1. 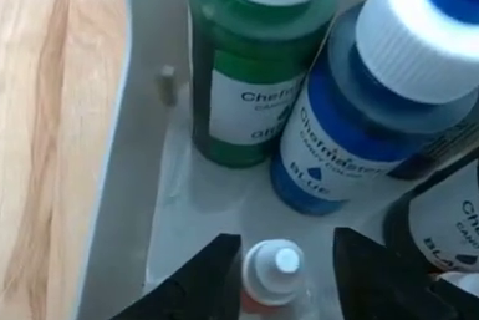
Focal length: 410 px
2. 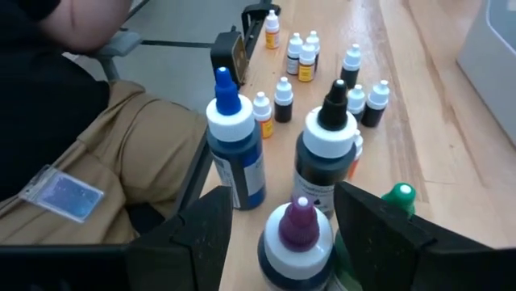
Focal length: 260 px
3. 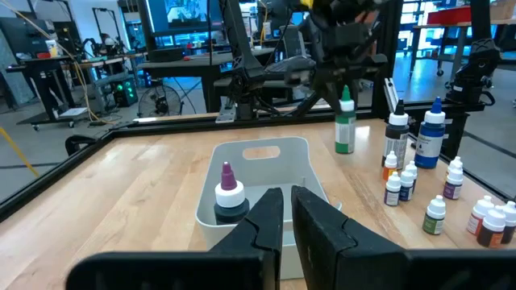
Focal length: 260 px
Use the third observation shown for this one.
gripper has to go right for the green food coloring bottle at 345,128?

Yes

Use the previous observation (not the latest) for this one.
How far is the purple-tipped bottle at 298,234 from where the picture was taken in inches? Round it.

Around 4 inches

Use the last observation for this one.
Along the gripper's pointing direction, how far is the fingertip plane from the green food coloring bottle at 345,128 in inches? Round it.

Around 15 inches

